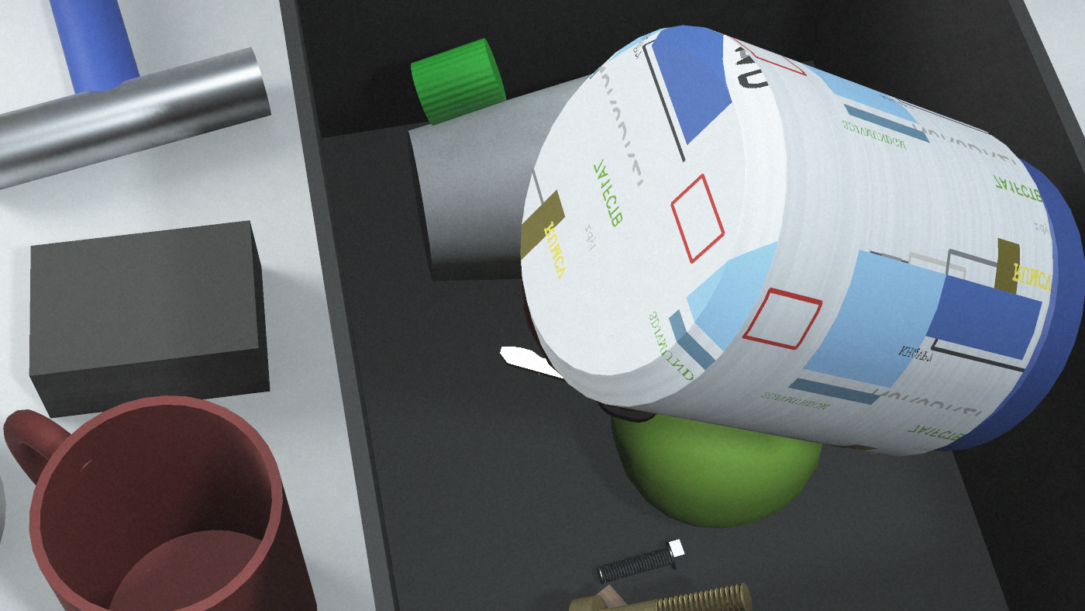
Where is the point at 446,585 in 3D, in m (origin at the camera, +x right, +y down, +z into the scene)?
(-0.031, 0.091, 0.578)

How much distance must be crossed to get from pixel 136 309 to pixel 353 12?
126 mm

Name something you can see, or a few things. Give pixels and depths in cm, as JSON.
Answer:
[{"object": "cap", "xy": [458, 81], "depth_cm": 58.8}, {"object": "bolt", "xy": [645, 562], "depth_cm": 57.5}]

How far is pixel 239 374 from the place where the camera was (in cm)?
60.7

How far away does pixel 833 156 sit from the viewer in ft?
1.24

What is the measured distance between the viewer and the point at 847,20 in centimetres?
63.9

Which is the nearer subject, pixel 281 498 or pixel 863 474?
pixel 281 498

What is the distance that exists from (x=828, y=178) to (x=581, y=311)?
64mm

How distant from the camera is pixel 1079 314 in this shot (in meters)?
0.43

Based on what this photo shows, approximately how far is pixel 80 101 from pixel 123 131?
0.02 metres

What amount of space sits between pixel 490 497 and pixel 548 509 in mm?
20

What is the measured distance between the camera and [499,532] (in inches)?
23.15

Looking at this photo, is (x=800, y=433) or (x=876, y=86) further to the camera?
(x=876, y=86)

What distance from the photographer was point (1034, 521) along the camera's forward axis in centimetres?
53.7

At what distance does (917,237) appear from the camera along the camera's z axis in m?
0.39

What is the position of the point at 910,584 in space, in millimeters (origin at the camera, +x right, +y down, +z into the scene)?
(119, 90, 578)

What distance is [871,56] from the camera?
24.35 inches

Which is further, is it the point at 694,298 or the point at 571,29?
the point at 571,29
